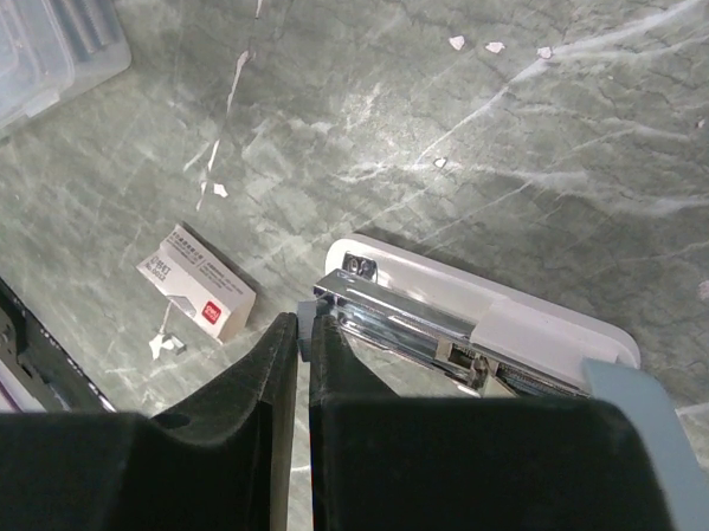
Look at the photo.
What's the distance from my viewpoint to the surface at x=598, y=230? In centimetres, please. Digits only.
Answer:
14.6
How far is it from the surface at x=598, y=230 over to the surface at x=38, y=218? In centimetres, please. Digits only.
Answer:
34.0
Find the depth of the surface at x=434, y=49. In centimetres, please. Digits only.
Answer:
14.9
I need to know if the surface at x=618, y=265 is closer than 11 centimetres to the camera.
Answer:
no
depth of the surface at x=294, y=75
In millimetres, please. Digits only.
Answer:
179
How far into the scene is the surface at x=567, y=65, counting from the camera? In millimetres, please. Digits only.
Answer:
133
